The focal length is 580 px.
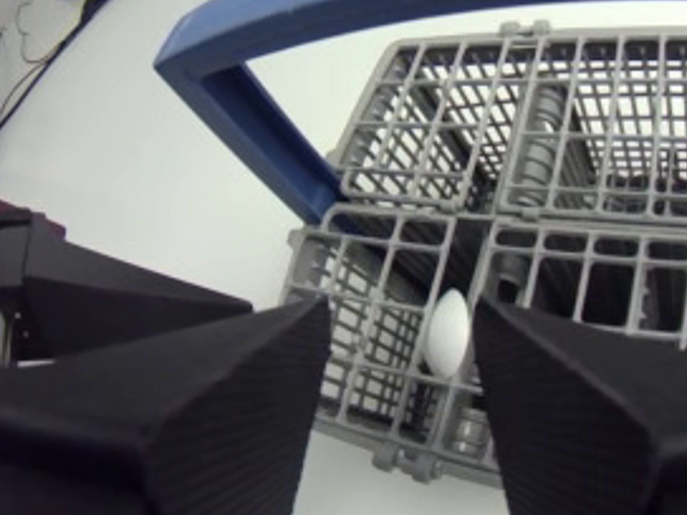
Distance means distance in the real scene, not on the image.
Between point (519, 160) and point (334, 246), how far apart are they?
0.07 metres

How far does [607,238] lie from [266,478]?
117 millimetres

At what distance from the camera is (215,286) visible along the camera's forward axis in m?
0.39

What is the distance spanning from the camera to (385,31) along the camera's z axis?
40.6 cm

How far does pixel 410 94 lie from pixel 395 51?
2.2 cm

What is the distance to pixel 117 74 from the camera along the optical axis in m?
0.62

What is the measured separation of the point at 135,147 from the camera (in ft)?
1.72

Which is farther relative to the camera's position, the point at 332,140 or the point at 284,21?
the point at 332,140

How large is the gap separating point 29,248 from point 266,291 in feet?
0.66

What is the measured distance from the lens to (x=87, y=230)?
0.51 metres

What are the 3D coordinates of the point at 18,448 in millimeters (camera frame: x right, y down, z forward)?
(-28, 17, 41)

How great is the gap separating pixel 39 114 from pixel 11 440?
816 mm

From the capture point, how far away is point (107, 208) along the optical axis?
50.6cm

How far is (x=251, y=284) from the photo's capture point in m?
0.37

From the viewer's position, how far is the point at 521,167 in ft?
0.56

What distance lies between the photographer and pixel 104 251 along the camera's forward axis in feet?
1.57

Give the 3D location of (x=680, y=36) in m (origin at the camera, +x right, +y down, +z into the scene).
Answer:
(0.109, -0.069, 0.152)

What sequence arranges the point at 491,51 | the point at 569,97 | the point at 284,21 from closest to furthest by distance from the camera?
1. the point at 284,21
2. the point at 569,97
3. the point at 491,51

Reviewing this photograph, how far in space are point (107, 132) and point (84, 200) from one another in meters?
0.08

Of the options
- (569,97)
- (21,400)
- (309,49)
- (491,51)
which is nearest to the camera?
(21,400)

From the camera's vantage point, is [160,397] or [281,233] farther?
[281,233]

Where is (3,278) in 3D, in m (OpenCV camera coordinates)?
(-0.113, 0.012, 0.167)
